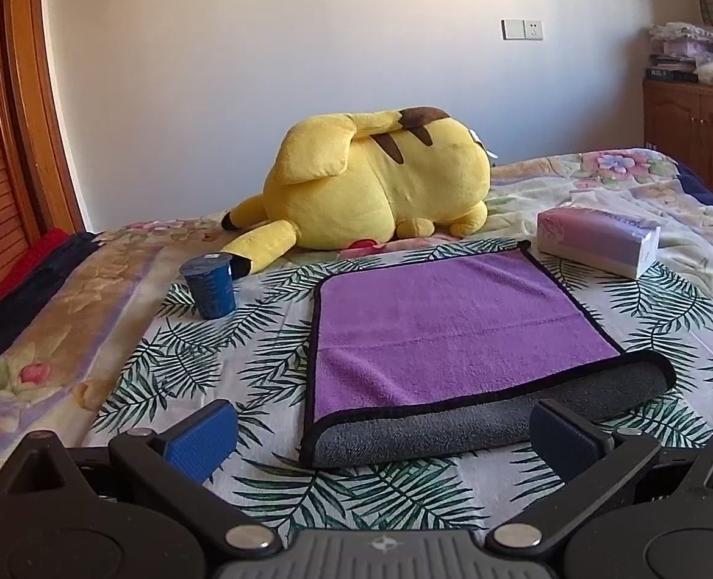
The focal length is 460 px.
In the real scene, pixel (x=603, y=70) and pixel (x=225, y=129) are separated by 61 inches, point to point.
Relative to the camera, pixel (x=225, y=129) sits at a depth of 63 inches.
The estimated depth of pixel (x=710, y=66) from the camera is 44 inches.
